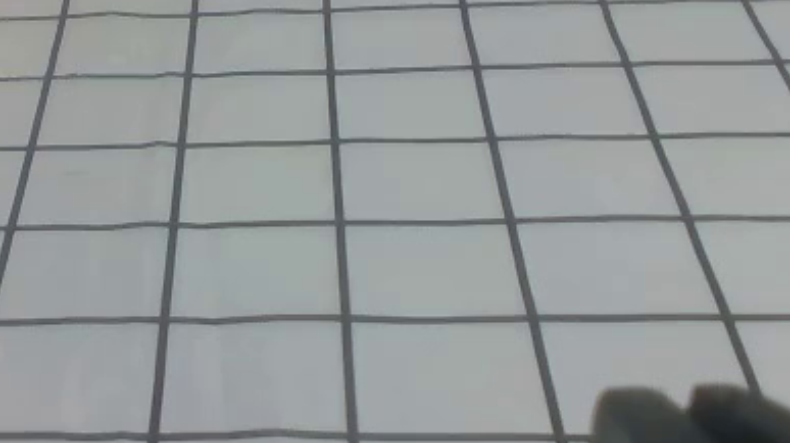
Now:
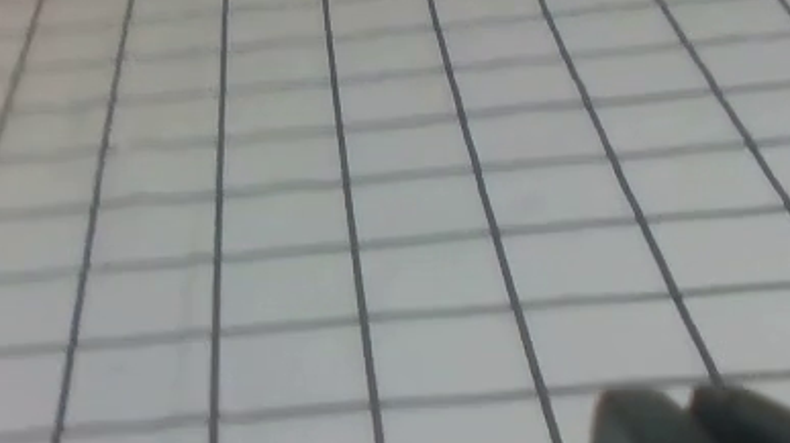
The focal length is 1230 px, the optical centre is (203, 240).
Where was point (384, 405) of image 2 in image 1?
[350, 222]
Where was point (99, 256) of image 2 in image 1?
[64, 65]
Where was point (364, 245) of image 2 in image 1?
[340, 71]
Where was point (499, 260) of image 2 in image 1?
[477, 92]
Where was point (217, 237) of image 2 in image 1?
[188, 54]
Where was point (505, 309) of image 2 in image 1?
[480, 139]
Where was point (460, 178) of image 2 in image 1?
[443, 13]
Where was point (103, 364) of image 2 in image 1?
[63, 166]
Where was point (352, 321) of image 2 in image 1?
[322, 141]
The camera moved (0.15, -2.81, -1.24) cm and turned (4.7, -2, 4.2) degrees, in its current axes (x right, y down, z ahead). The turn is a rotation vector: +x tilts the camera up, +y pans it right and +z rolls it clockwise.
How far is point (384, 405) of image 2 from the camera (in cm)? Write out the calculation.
Same point in image 1: (350, 222)
Lens distortion: small
Without the rotation = (350, 222) rotated by (-4.7, 2, -4.2) degrees = (396, 311)
Shift in y = 311 − 405 = -94 px
Pixels from centre = 311 − 240 = 71 px
Depth = (focal length × move down − pixels from centre × move ahead) / shift = (1230 × (-2.81) − 71 × (-1.24)) / (-94) = (-3456.3 − (-88.04)) / (-94) = -3368.26 / (-94) = 35.8 cm
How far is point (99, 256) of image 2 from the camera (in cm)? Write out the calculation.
Same point in image 1: (64, 65)
Lens distortion: small
Without the rotation = (64, 65) rotated by (-4.7, 2, -4.2) degrees = (100, 176)
Shift in y = 176 − 256 = -80 px
Pixels from centre = 176 − 240 = -64 px
Depth = (focal length × move down − pixels from centre × move ahead) / shift = (1230 × (-2.81) − (-64) × (-1.24)) / (-80) = (-3456.3 − 79.36) / (-80) = -3535.66 / (-80) = 44.2 cm
